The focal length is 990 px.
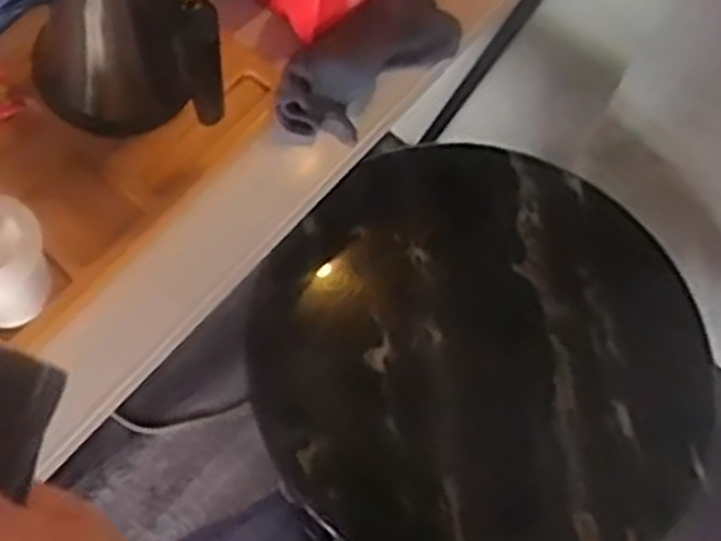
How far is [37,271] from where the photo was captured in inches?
28.54

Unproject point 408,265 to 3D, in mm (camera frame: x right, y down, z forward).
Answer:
(47, -6, 1064)

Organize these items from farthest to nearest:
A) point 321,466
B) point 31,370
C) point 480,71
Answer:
point 480,71 → point 321,466 → point 31,370

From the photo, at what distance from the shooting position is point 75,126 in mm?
847

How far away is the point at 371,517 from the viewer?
3.167 feet

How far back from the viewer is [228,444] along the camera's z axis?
142.0 cm

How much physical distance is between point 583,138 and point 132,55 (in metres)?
0.79

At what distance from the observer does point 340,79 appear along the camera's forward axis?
887 millimetres

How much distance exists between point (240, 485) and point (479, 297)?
1.774 ft

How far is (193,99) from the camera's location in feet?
2.56

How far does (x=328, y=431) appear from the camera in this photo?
3.232 ft

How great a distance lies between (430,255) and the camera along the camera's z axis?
106.3 centimetres

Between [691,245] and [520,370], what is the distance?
302mm

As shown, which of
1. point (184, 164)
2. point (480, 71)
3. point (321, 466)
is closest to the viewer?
point (184, 164)

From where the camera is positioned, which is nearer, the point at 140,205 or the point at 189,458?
the point at 140,205

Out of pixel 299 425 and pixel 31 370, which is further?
pixel 299 425

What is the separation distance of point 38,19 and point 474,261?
1.666 feet

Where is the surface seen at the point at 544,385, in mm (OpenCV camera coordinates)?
(177, 114, 1035)

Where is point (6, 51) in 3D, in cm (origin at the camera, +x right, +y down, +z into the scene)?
(-31.0, -19.4, 83.2)

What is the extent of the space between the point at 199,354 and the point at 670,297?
63.6 centimetres

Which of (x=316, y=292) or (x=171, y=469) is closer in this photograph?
(x=316, y=292)

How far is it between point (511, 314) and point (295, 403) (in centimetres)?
24.3

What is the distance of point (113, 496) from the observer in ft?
4.55
